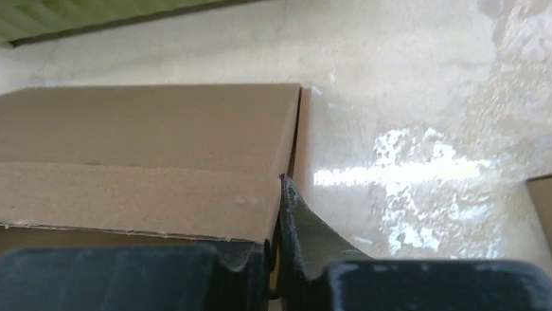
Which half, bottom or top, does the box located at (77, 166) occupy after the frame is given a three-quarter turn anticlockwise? Top
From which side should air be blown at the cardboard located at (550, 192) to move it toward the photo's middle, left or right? Right
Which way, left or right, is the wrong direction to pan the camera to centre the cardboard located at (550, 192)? Left
